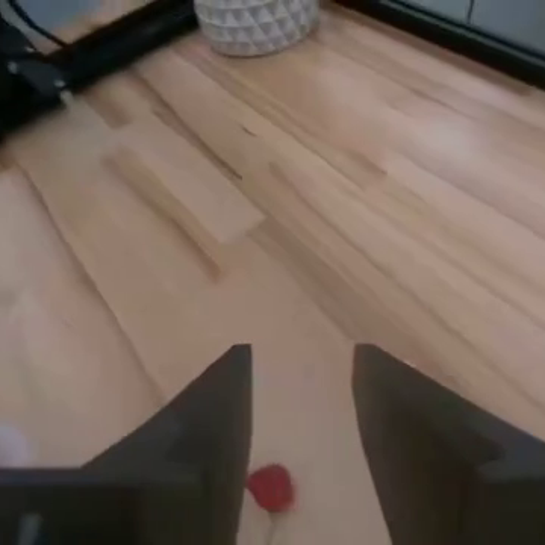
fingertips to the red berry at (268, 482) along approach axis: 10.9cm
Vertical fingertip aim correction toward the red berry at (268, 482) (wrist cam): Down
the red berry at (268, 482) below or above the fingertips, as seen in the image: Below
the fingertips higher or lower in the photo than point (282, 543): Higher
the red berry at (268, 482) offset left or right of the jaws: Left 0.7cm
